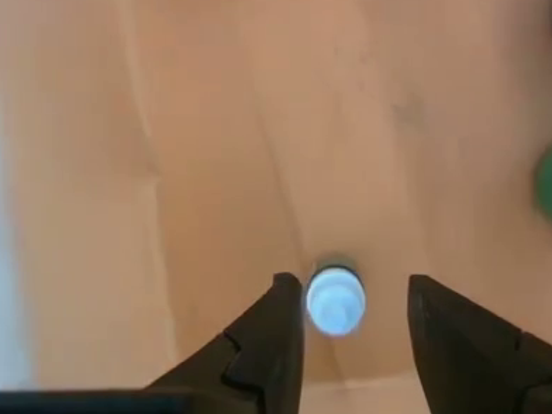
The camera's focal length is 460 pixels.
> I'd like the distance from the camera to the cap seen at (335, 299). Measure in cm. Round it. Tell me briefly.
Maybe 11 cm.
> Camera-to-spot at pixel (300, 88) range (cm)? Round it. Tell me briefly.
Maybe 16 cm.
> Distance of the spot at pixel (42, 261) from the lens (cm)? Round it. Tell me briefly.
Close to 18 cm.
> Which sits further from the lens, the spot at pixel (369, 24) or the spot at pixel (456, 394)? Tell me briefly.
Looks like the spot at pixel (369, 24).
